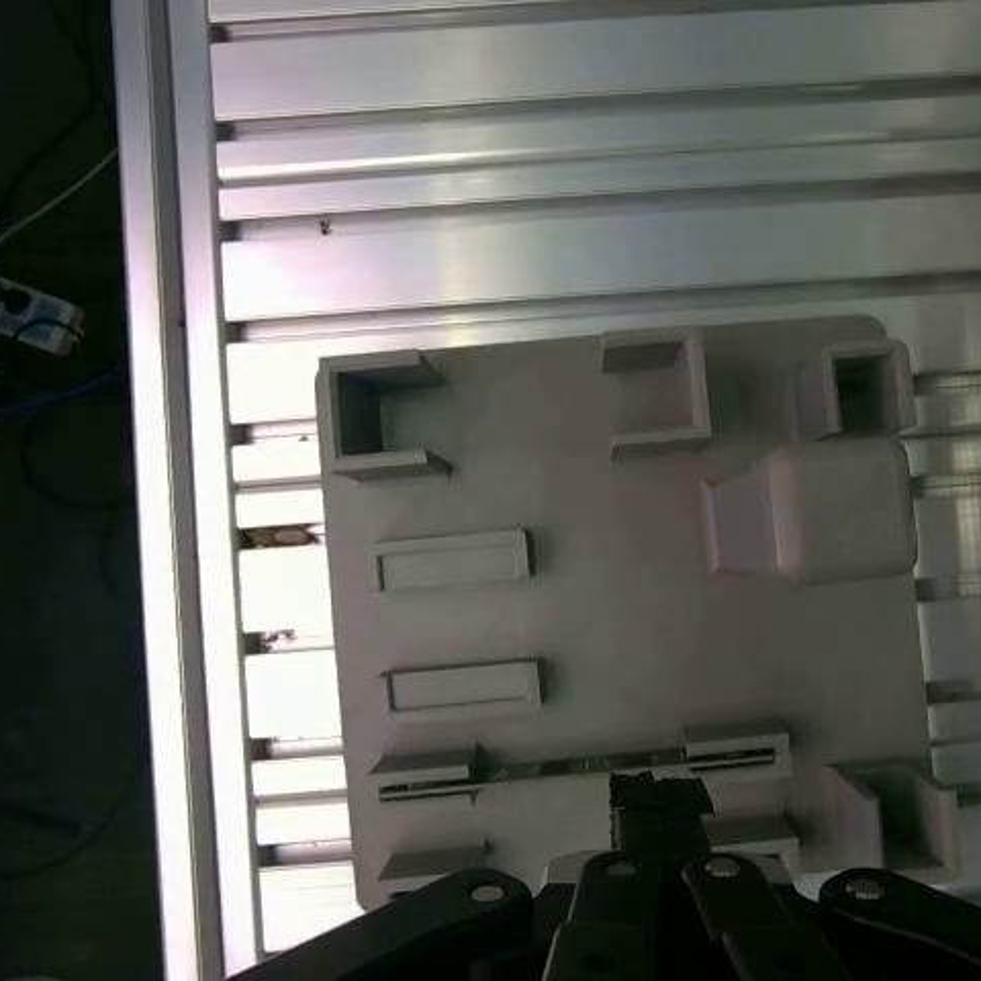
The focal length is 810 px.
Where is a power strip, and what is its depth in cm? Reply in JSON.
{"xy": [48, 338], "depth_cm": 110.5}
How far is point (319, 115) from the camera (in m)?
0.315
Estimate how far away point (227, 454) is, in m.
0.308
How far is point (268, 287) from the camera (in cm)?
31.1
